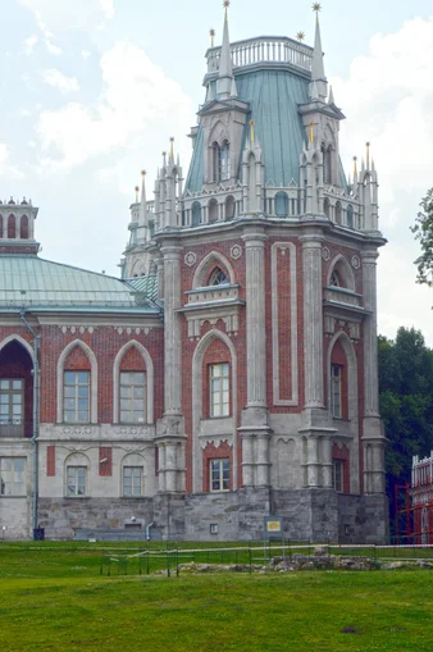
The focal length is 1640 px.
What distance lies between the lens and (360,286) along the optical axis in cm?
7798

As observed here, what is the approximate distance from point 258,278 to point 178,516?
11.5m

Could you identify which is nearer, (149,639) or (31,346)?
(149,639)

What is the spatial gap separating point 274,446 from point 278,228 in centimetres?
985

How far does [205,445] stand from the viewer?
7467cm

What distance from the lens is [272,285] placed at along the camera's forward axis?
7369cm

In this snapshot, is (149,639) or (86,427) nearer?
(149,639)

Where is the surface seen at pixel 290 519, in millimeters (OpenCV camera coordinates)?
(3232, 8487, 71762)

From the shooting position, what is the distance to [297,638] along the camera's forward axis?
36930mm

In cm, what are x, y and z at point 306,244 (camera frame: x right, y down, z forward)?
(408, -370, 7387)

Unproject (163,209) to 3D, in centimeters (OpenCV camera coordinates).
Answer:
(-253, -554, 7785)

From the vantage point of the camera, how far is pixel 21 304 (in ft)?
257

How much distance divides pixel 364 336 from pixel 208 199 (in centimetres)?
987

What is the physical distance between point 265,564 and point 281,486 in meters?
20.8

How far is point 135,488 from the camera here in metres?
76.8

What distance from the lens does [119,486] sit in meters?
76.6

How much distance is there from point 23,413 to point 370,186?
20018mm

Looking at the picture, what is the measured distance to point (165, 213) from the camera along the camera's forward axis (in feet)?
254

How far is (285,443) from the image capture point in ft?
239

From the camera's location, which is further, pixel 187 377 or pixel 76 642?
pixel 187 377

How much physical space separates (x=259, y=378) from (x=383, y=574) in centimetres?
2676
